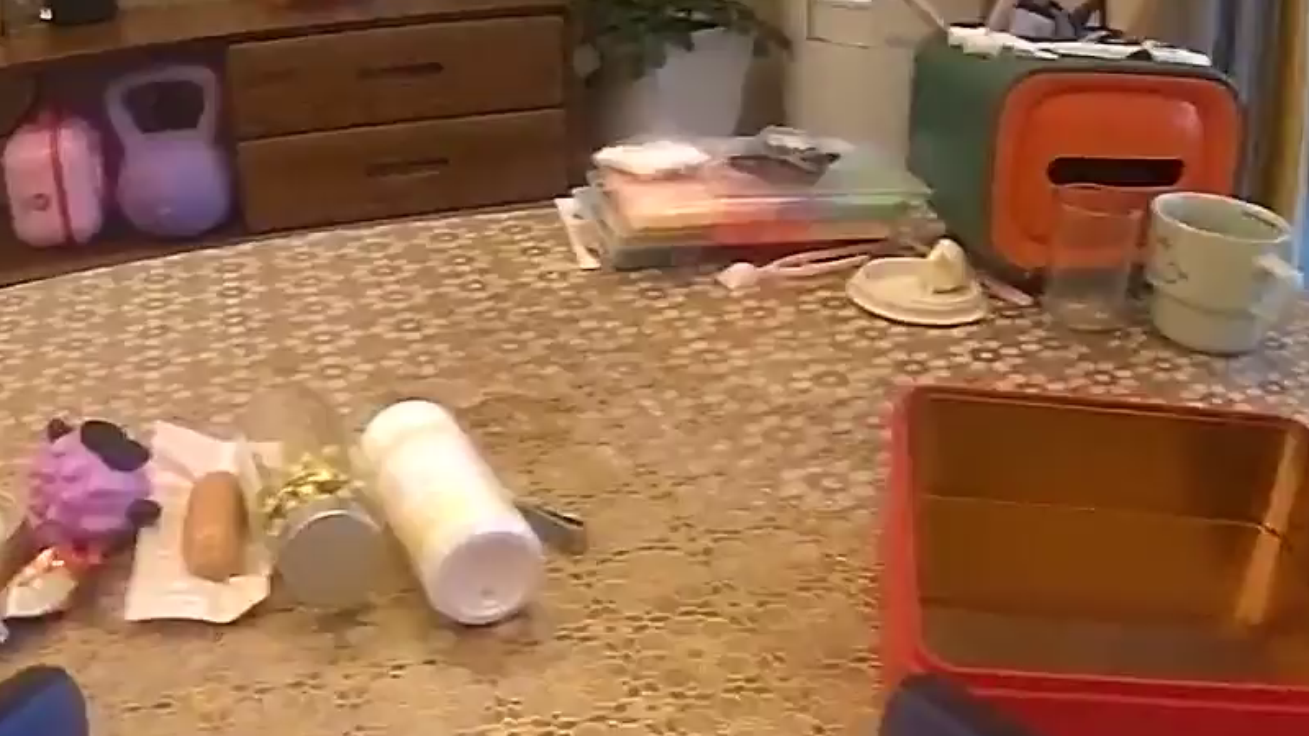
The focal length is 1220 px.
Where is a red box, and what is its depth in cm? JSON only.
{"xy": [1132, 574], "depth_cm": 44.6}
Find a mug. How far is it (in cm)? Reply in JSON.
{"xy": [1222, 277], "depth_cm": 59.4}
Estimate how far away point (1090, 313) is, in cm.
64.4
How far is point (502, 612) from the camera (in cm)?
44.5
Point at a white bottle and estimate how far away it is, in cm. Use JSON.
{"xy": [477, 559], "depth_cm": 43.4}
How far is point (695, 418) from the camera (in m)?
0.589
